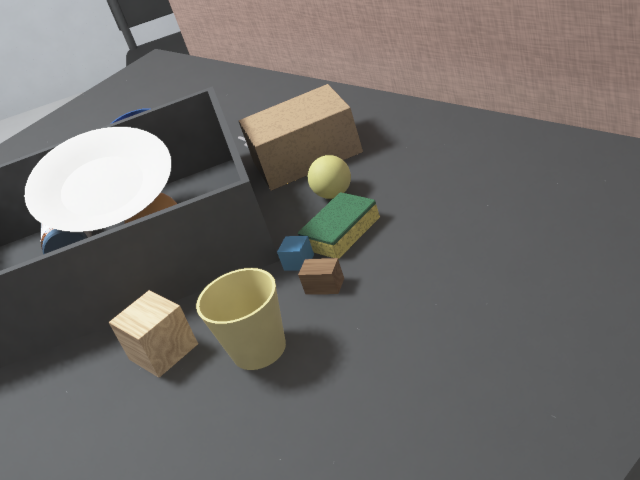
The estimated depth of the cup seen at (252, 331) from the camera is 88.3 cm.
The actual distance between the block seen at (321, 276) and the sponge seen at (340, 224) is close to 9.5 cm.
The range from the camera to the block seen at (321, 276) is 97.8 cm.
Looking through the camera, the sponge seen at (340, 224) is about 104.8 cm away.
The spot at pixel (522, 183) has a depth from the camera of 106.3 cm.
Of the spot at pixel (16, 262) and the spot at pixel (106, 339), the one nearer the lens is the spot at pixel (106, 339).
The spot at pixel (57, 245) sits 115.2 cm from the camera.
